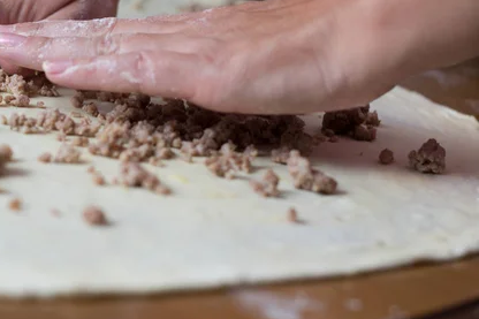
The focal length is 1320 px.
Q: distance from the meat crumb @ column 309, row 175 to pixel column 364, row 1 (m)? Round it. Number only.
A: 0.07
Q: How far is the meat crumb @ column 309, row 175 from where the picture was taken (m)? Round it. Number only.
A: 0.54
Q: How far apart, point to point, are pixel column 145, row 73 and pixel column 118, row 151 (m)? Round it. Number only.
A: 0.03
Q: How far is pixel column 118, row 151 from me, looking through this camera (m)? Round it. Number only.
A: 0.55
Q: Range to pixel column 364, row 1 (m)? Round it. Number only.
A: 0.54
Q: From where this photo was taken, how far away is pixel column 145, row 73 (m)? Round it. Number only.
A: 0.55
